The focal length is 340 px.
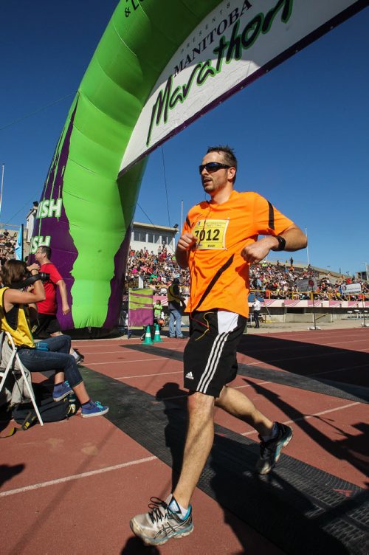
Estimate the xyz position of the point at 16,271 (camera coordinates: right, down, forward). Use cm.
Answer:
(-173, -6, 353)

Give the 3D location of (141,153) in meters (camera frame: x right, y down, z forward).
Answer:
(-1.08, -3.09, 8.58)

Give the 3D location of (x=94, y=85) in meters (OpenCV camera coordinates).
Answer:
(-2.44, -5.16, 9.24)

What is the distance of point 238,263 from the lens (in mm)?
2117

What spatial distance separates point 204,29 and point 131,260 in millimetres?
24072

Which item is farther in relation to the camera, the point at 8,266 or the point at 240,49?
the point at 240,49

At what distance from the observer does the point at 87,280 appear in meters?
9.66

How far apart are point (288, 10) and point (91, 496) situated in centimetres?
640

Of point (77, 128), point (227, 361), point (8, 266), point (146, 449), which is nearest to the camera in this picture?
point (227, 361)

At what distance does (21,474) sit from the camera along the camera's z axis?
2426 millimetres

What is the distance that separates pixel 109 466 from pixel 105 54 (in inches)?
379

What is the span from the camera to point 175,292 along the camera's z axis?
11352 mm

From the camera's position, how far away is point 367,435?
319 centimetres

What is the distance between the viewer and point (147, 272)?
26266mm

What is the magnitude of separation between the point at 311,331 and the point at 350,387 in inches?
479

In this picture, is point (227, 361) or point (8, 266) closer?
point (227, 361)

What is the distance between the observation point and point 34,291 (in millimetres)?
3520

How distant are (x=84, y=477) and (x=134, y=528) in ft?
2.64

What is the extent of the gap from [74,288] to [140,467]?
24.7ft

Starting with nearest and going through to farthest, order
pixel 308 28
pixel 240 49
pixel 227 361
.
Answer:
pixel 227 361
pixel 308 28
pixel 240 49

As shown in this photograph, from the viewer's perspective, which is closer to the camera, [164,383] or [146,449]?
[146,449]

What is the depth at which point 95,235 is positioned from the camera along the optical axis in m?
9.77

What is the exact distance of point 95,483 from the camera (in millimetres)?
2281
